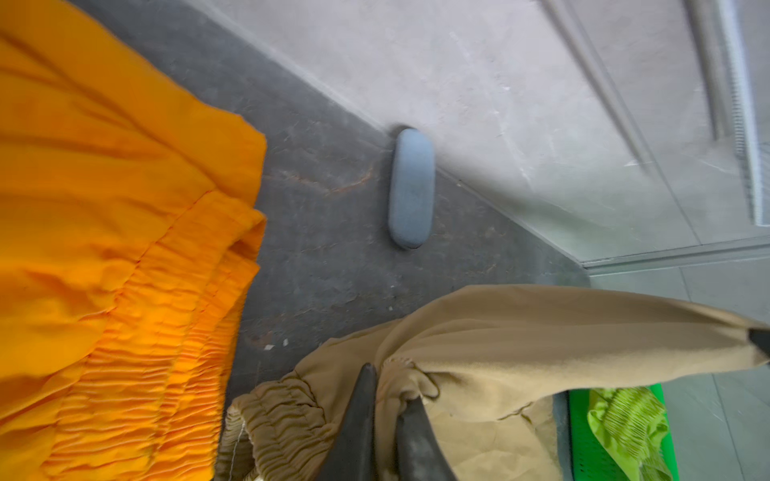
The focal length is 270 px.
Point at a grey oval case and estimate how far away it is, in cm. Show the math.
Location: (411, 187)
Endpoints: (408, 249), (414, 128)
Size in pixels = √((414 − 408)² + (249 − 128)²) = 121 px
Real size ≈ 16.4 cm
Distance from the camera = focal length × real size ÷ size in pixels = 270 × 16.4 ÷ 121 = 36.6 cm
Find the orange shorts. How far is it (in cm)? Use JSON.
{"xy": [124, 233], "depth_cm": 16.0}
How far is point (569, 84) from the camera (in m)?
0.317
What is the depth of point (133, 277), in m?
0.156
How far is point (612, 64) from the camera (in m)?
0.292
